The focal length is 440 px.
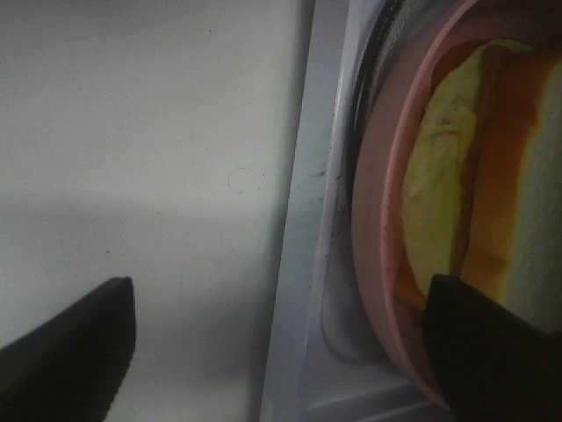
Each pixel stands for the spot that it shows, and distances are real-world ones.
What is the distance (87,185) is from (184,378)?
11.1 centimetres

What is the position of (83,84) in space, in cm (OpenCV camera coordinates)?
(-8.3, -4.6, 18.5)

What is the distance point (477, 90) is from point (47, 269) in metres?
0.219

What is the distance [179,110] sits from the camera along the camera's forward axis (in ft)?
0.684

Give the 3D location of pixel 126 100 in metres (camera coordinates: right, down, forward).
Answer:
(-0.069, -0.041, 0.195)

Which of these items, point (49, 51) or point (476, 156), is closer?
point (49, 51)

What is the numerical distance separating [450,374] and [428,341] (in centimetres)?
1.3

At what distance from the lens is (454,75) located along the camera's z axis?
217 mm

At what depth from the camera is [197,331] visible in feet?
0.748

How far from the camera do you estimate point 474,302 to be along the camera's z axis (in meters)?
0.100

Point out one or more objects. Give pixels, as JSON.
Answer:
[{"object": "round pink plate", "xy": [378, 221]}, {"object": "sandwich", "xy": [443, 202]}]

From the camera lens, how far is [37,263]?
184 mm

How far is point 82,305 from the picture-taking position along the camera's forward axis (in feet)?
0.321

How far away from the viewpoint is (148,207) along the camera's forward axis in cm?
20.6

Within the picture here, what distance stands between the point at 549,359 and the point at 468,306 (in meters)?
0.022

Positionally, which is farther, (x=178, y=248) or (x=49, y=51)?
(x=178, y=248)

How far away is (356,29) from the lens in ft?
0.659

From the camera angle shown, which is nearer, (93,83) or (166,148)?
(93,83)
